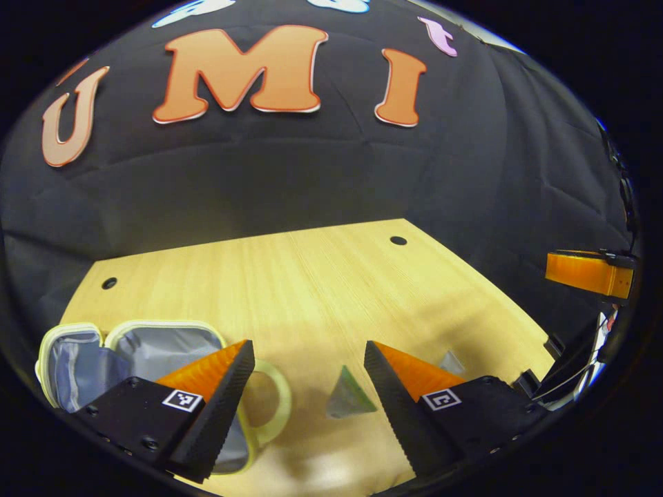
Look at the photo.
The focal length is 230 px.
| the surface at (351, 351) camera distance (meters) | 0.336 |
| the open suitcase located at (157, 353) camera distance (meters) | 0.249 |
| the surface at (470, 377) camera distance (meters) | 0.277 |
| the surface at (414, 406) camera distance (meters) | 0.064 |
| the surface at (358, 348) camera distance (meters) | 0.342 |
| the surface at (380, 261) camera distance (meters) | 0.562 |
